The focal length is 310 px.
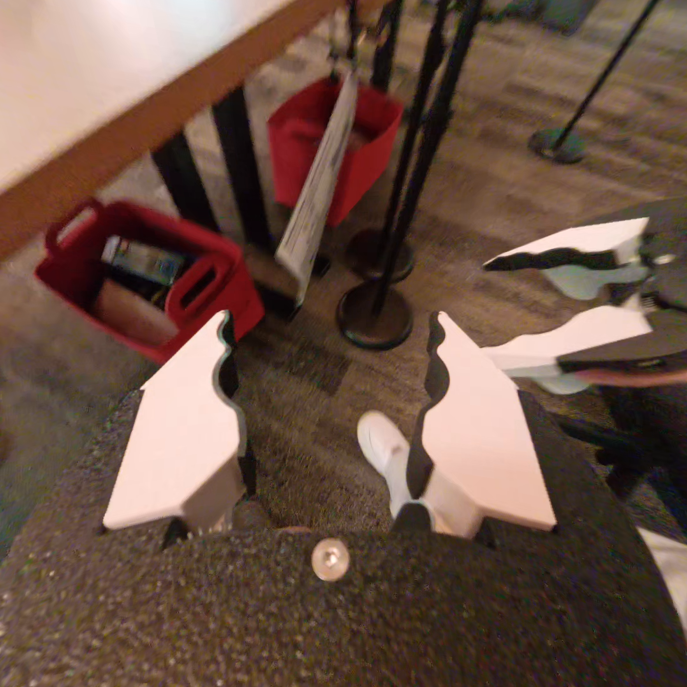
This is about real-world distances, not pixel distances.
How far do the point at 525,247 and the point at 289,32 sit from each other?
308 mm

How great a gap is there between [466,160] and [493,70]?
860 mm

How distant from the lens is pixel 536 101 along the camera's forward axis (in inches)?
65.77

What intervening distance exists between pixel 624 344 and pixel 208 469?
0.619ft

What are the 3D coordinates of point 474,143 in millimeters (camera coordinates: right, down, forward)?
(598, -925, 1474)

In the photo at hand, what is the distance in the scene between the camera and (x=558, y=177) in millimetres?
1400

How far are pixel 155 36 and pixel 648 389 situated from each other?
63.1 centimetres

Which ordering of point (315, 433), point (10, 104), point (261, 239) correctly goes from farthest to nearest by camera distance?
point (261, 239) > point (315, 433) > point (10, 104)

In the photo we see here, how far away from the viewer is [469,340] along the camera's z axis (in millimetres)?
114

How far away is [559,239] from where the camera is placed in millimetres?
220

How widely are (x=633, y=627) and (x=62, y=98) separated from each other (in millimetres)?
349

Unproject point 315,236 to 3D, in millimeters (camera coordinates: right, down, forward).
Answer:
(-54, -199, 585)

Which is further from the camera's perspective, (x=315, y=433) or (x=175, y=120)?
(x=315, y=433)

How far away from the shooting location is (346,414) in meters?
0.86

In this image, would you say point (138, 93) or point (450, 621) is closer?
point (450, 621)

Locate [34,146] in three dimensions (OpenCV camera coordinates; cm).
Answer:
(-18.6, -11.8, 18.3)

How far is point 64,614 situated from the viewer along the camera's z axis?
4.6 cm

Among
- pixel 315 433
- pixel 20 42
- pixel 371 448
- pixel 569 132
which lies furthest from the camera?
pixel 569 132

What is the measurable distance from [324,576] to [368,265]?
3.471ft

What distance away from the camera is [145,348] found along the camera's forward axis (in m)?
0.64

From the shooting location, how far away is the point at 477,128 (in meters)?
1.53

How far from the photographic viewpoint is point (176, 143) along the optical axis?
620 millimetres

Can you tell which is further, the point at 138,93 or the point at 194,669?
the point at 138,93
